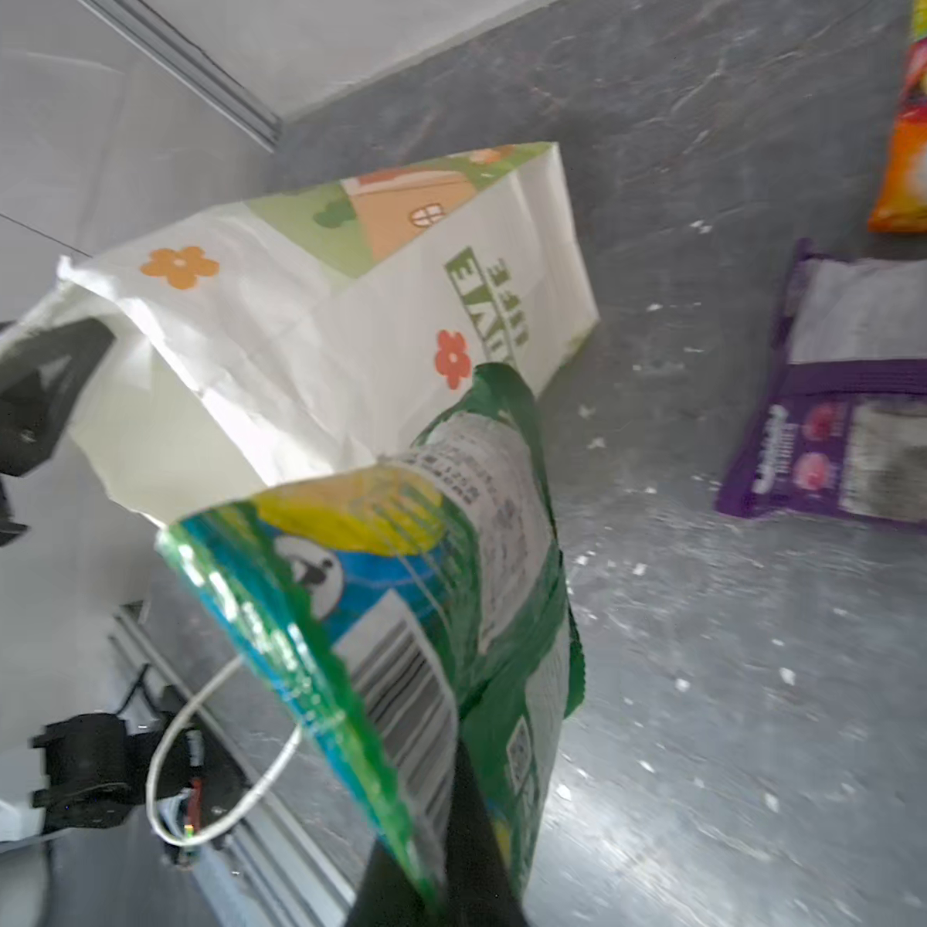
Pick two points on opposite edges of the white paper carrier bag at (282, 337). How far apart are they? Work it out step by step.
True size ≈ 28.7 cm
Opposite edges: (83, 395), (579, 252)
Size in pixels = √((579 - 83)² + (395 - 252)²) = 516 px
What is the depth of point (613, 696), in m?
0.311
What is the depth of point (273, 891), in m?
0.450
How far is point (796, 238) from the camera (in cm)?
29.7
